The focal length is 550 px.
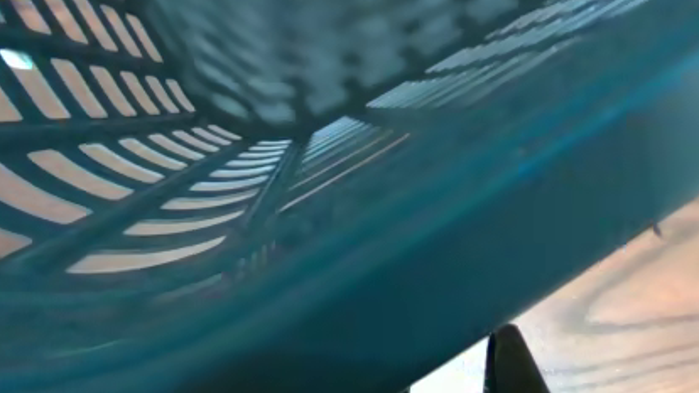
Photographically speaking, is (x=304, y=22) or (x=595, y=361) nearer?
(x=304, y=22)

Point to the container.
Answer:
(375, 204)

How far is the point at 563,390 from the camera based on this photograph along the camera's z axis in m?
0.348

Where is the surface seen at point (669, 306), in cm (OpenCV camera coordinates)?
(21.2, 7.3, 34.4)

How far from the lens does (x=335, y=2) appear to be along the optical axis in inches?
11.58

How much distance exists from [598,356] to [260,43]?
0.285m

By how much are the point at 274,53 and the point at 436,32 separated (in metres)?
0.088

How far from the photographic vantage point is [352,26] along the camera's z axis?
11.61 inches

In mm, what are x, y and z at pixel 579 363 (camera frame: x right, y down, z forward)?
(150, 109, 346)

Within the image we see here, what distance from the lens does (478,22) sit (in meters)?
0.294

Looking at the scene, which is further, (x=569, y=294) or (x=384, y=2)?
(x=569, y=294)

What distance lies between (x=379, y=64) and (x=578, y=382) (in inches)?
9.44

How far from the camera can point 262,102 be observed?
296 millimetres

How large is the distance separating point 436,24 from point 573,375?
0.783 feet

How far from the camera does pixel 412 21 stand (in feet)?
0.965

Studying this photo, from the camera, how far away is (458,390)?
1.132 feet

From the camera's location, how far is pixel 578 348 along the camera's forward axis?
13.59 inches
